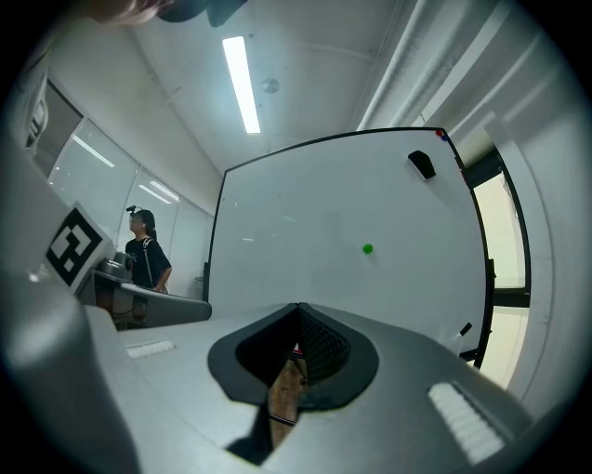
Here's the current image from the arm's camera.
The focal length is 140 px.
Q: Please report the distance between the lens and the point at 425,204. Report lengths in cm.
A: Approximately 36.2 cm.
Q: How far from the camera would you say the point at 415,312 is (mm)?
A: Approximately 317 mm.
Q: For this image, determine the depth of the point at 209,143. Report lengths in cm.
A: Approximately 240.1 cm.
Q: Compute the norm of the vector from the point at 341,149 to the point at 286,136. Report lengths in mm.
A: Approximately 2220 mm.
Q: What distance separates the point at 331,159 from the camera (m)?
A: Approximately 0.531 m.
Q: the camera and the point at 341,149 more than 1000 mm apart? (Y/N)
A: N.
